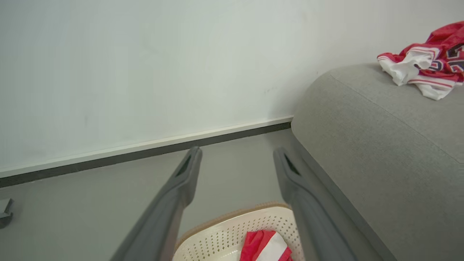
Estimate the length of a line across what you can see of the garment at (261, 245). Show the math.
Real size ≈ 10.4 cm
Endpoints: (243, 245), (287, 245)
Size in the image = 287 − 243 = 44 px
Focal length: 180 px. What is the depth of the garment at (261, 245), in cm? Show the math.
Distance = focal length × real size / size in the image = 180 × 10.4 / 44 = 42.5 cm
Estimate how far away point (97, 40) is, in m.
0.379
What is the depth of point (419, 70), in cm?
36.9
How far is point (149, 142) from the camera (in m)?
0.607
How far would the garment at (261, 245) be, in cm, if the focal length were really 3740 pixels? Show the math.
Distance = focal length × real size / size in the image = 3740 × 10.4 / 44 = 884.0 cm
